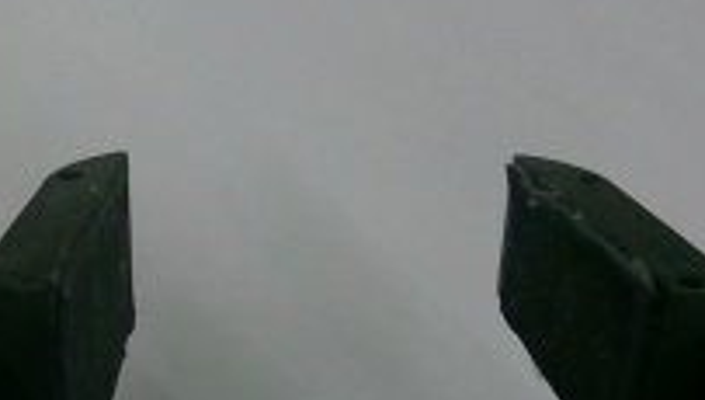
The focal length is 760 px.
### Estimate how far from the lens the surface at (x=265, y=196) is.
170 millimetres

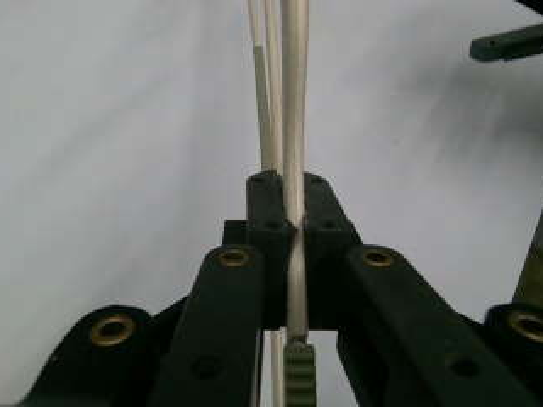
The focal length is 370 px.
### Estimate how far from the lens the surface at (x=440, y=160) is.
290 millimetres

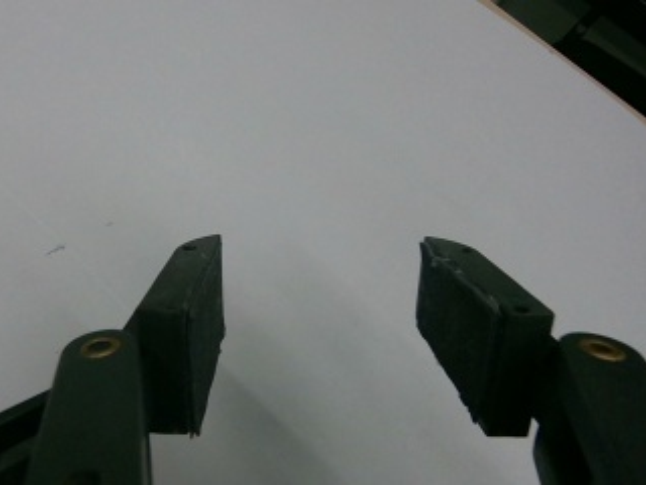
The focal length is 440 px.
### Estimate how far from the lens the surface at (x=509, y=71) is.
331 millimetres

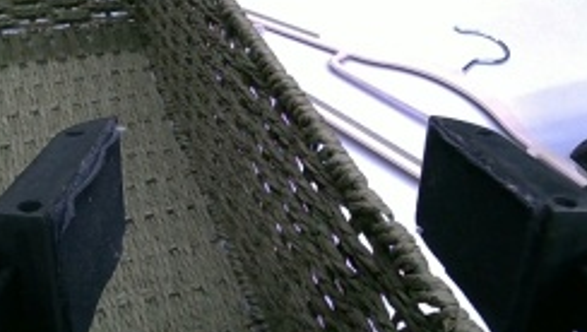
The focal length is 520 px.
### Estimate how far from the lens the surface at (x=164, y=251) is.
254 millimetres

